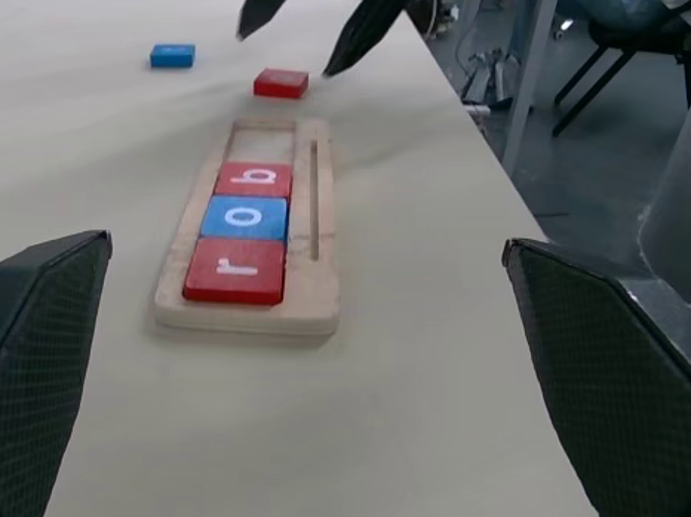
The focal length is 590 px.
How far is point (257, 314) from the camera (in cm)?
17.2
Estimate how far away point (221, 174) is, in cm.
24.1
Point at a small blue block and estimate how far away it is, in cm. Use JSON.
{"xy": [166, 54], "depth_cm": 40.6}
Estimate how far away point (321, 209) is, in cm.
22.6
